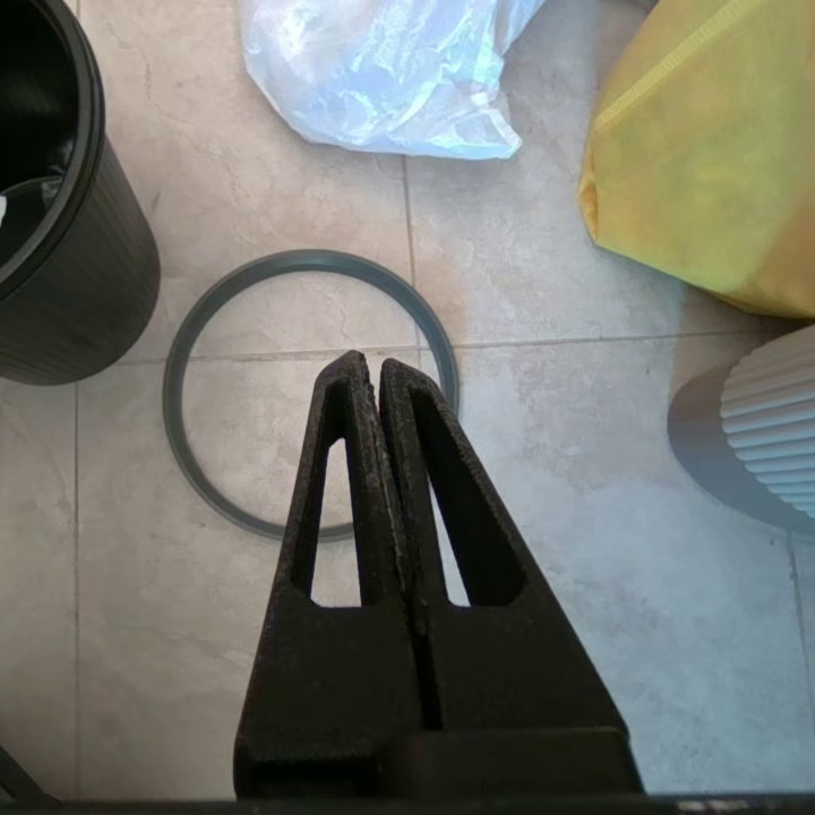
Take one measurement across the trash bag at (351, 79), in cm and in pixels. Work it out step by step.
Real size: about 20.7 cm
Endpoints: (255, 79), (499, 79)
Size in pixels = 499 - 255 = 244 px
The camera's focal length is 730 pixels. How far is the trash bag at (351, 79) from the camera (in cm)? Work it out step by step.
Depth = focal length * real size / size in pixels = 730 * 20.7 / 244 = 61.9 cm
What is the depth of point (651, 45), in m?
0.53
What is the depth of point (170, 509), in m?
0.62
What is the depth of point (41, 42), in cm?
45.8
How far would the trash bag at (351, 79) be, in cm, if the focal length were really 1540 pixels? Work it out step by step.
Depth = focal length * real size / size in pixels = 1540 * 20.7 / 244 = 130.6 cm
